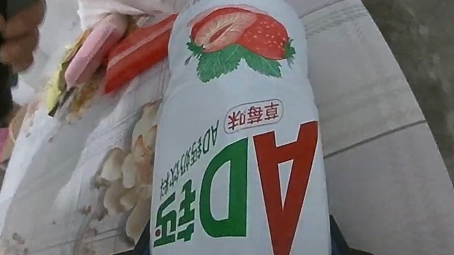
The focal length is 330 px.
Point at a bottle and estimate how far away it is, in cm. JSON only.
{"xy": [236, 137], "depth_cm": 9.7}
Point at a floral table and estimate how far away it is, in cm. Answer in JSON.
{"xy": [109, 169], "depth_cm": 26.0}
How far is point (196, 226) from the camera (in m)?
0.089
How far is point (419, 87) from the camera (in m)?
0.647
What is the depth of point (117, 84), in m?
0.299
